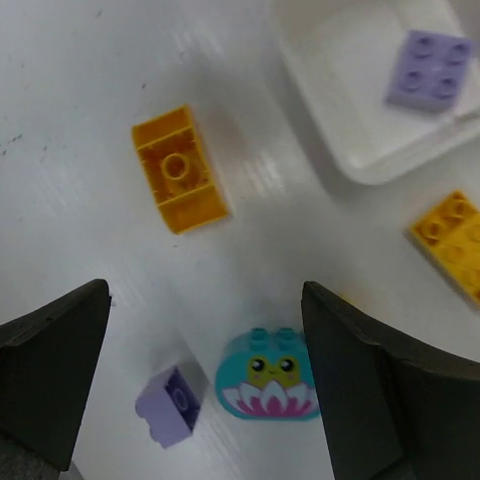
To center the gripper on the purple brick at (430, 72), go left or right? right
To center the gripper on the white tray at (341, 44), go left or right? right
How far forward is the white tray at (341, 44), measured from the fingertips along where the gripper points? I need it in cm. 13.9 cm
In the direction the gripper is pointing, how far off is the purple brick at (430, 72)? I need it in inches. 4.2 in
